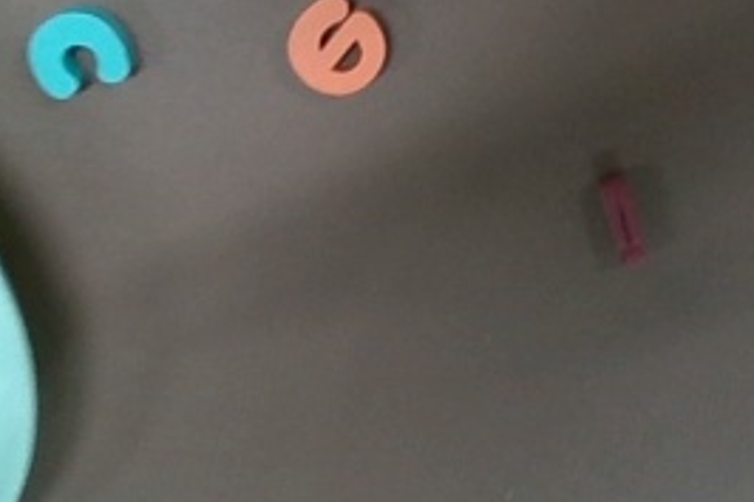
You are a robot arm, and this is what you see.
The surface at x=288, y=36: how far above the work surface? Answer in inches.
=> 0.0
